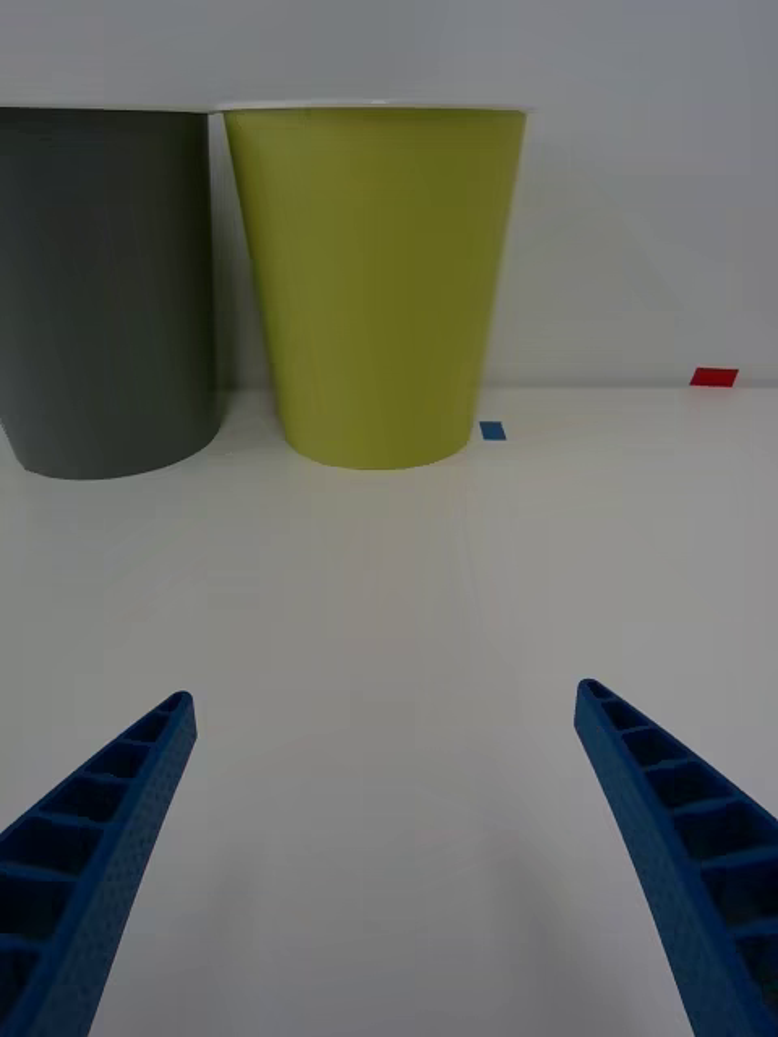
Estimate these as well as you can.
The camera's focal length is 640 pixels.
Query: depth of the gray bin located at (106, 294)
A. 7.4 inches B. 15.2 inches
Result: B
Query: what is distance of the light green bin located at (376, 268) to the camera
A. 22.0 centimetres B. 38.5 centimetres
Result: B
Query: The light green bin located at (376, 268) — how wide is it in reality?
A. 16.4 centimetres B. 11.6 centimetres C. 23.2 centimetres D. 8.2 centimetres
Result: A
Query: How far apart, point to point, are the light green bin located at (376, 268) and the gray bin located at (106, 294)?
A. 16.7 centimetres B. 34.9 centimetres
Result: A
